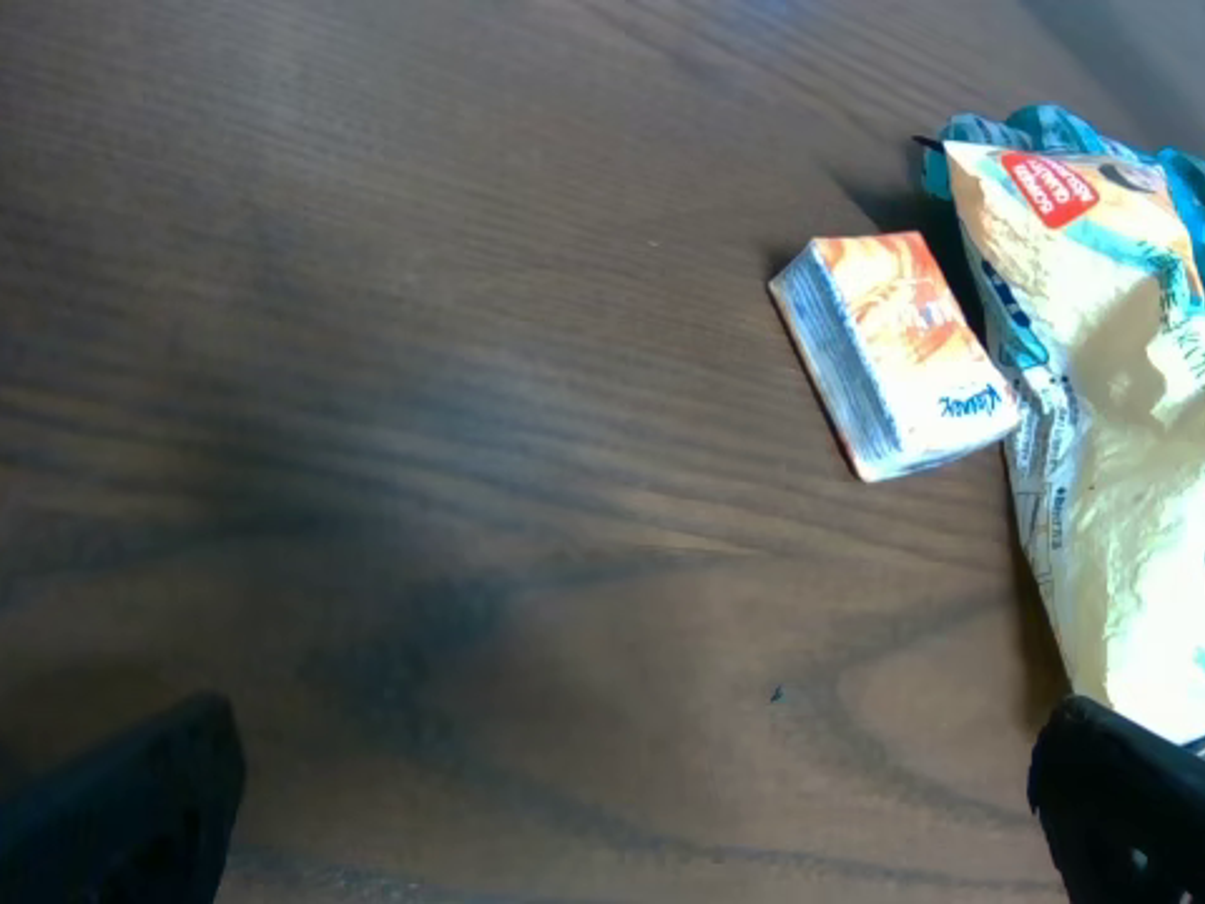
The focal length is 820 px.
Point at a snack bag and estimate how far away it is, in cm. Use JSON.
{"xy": [1140, 448], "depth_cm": 24.2}
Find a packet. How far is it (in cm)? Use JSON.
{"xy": [917, 398], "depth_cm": 23.4}
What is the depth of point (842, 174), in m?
0.304
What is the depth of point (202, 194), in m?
0.190
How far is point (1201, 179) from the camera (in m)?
0.359
